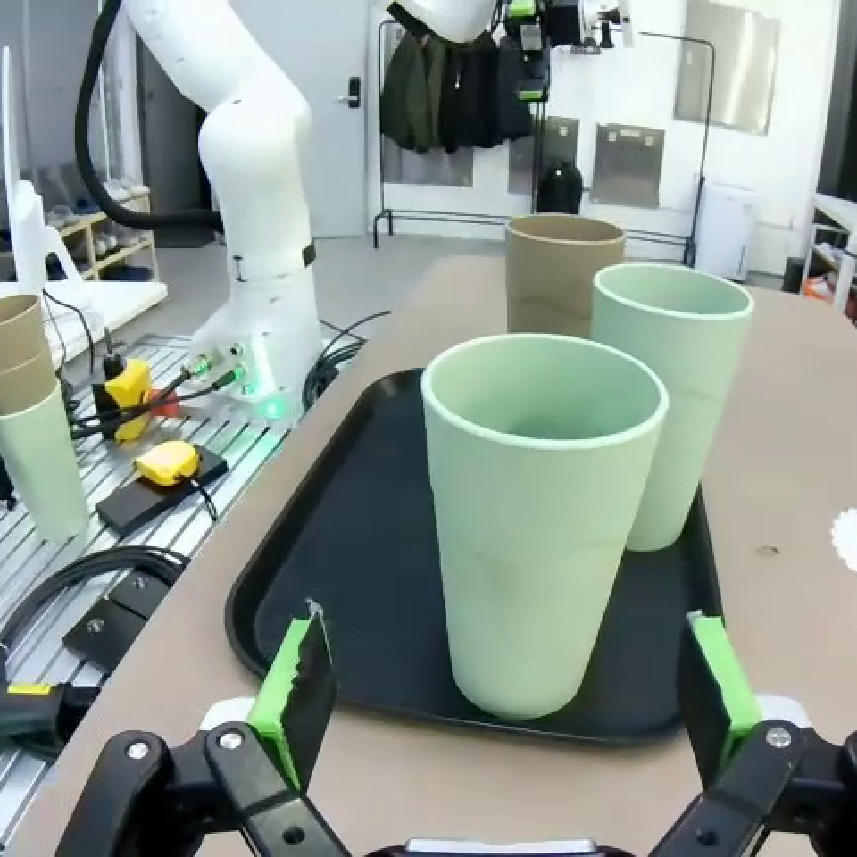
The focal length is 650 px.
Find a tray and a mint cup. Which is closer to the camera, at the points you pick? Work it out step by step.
Tray: pixel (350, 545), depth ≈ 38.3 cm
Mint cup: pixel (541, 420), depth ≈ 27.3 cm
Compare the depths: 27.3 < 38.3
Closer: mint cup
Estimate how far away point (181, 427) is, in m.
0.761
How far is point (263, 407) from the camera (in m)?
0.782
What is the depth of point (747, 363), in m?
0.635
